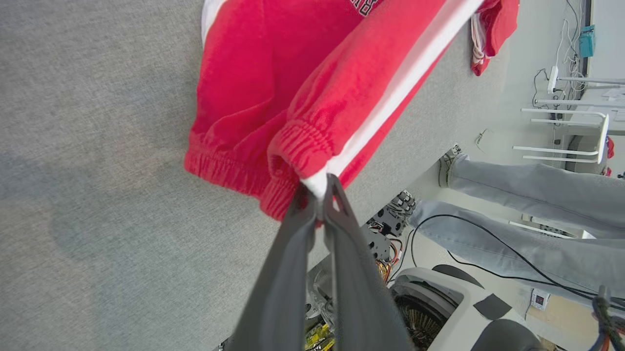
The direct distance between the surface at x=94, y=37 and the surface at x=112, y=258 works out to 5.6 inches.
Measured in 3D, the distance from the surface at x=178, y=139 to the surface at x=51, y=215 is 3.4 inches.
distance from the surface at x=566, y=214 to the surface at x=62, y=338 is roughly 43.5 inches
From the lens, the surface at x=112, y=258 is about 6.2 inches away.
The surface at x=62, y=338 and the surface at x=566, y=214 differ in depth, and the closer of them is the surface at x=62, y=338.
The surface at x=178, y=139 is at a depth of 6.5 inches.
